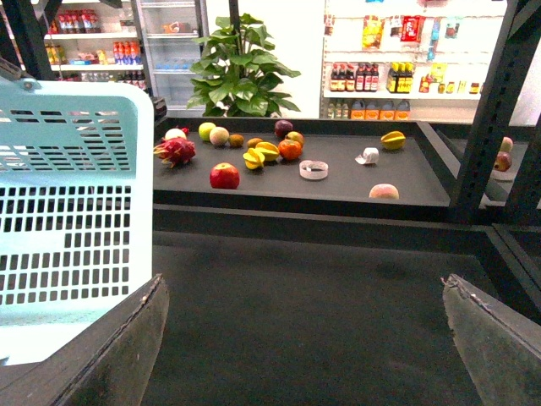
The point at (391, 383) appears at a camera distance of 52.3 cm.
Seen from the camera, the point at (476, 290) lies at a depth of 8.9 cm.
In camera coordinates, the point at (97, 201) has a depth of 52.9 cm.
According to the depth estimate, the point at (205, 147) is 141.2 cm from the camera.
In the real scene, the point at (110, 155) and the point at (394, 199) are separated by 69.3 cm, point to point.
